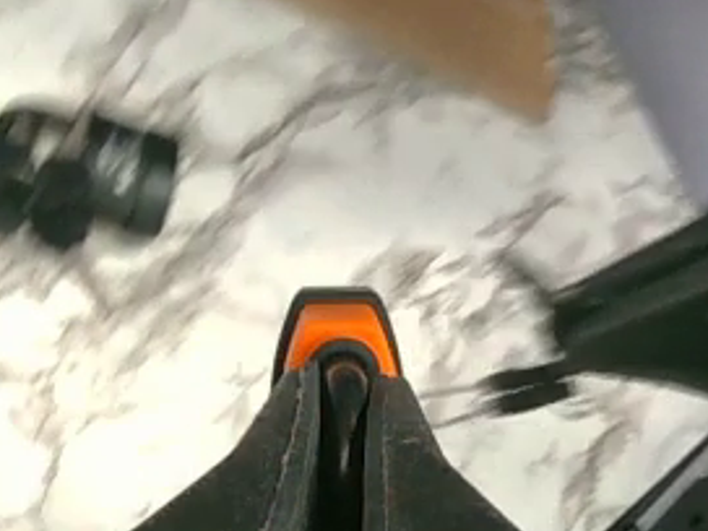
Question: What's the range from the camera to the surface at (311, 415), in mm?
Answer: The camera is separated from the surface at (311, 415) by 124 millimetres.

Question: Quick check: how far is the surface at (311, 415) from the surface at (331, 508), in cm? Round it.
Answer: The actual distance between the surface at (311, 415) and the surface at (331, 508) is close to 3 centimetres.

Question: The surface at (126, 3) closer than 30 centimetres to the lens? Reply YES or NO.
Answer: NO

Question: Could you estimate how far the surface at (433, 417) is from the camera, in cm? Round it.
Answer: From the lens, the surface at (433, 417) is about 60 centimetres away.

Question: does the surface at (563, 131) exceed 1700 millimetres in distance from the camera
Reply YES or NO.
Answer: NO

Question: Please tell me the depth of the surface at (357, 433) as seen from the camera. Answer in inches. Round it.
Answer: From the viewpoint of this photo, the surface at (357, 433) is 5 inches away.

